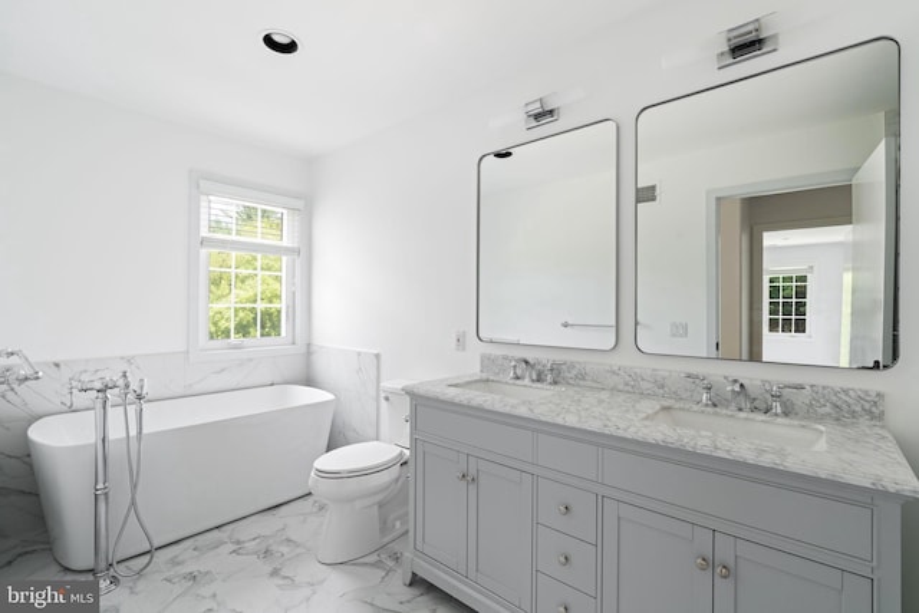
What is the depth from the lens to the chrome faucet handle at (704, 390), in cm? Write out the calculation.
Edges: (693, 373), (713, 407)
True span across the line of sight ≈ 15.1 cm
Apparent span = √((713 - 693)² + (407 - 373)²) = 39 px
Focal length ≈ 440 px
Depth = focal length × true span / apparent span = 440 × 15.1 / 39 = 170.4 cm
